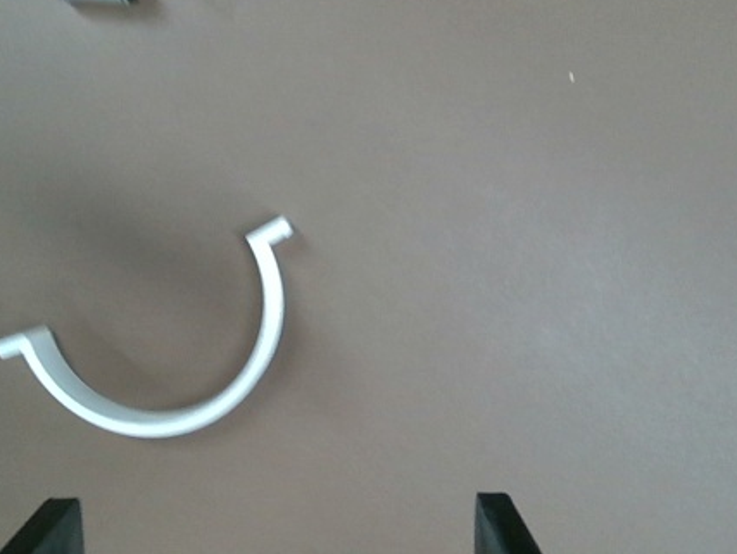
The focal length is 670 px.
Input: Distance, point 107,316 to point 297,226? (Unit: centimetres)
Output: 13.2 centimetres
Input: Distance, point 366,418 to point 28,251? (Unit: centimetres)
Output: 23.7 centimetres
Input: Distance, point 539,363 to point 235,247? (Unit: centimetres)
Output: 20.1 centimetres
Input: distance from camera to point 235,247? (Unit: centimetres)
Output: 41.1 centimetres
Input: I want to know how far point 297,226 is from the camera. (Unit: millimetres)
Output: 411 millimetres
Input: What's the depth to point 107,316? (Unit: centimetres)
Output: 41.1 centimetres
